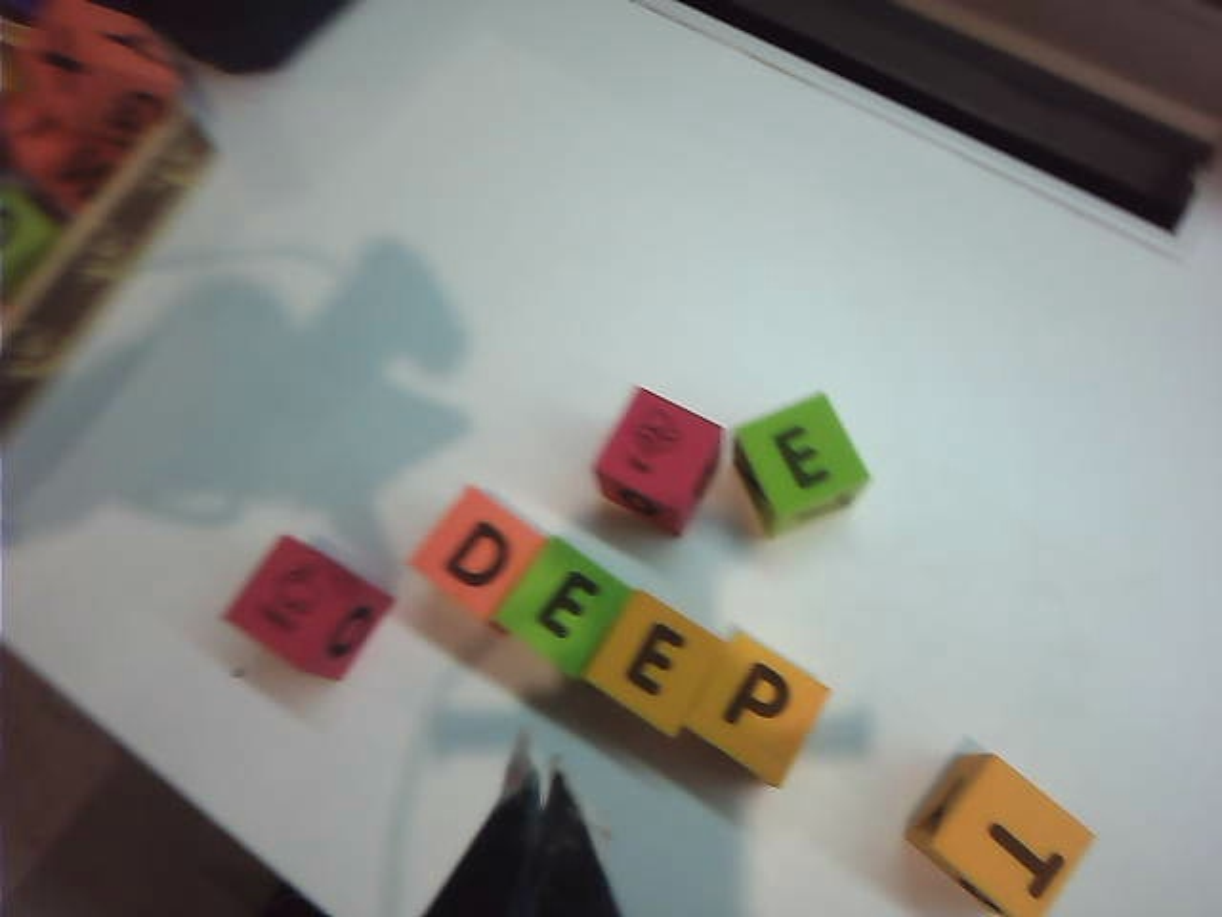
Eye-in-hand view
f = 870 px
Q1. With pixel x increasing to the right, is the image centre's x minus the yellow cube at (990, 830)'s x-coordinate positive or negative?
A1. Negative

Q2. Of the yellow cube at (990, 830) and the lime-green block at (566, 602), how many sit further left in the photo than the lime-green block at (566, 602): none or one?
A2. None

